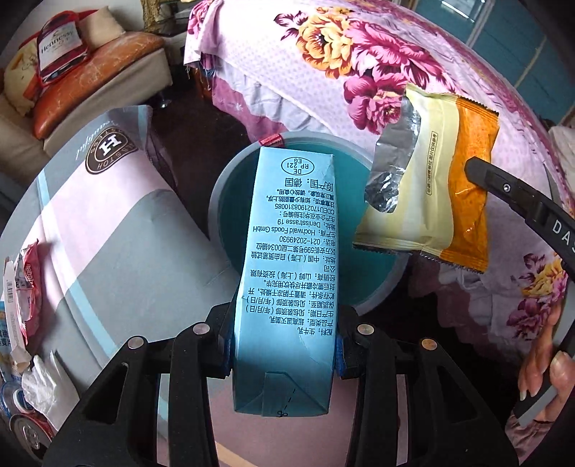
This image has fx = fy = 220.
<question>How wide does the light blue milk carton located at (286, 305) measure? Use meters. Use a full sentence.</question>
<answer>A gripper closing on the light blue milk carton located at (286, 305) needs an opening of about 0.038 meters.</answer>
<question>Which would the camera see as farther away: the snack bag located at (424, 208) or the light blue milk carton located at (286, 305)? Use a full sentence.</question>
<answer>Ranking the snack bag located at (424, 208) and the light blue milk carton located at (286, 305) by depth, the farther comes out as the snack bag.</answer>
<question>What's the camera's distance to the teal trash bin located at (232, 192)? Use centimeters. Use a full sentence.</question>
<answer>Measured from the camera, the teal trash bin located at (232, 192) is 25.2 centimeters away.</answer>
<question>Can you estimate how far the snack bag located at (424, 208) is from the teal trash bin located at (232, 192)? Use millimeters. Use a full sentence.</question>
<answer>The distance of the teal trash bin located at (232, 192) from the snack bag located at (424, 208) is about 203 millimeters.</answer>
